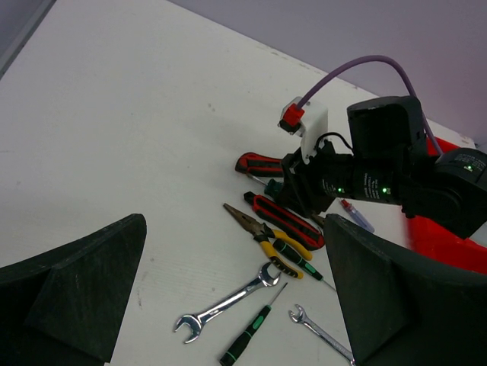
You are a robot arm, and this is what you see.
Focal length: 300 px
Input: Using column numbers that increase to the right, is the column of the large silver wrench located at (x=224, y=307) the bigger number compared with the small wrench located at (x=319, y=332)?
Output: No.
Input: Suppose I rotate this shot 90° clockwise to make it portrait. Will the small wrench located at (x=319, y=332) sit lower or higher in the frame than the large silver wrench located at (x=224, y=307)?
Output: Lower.
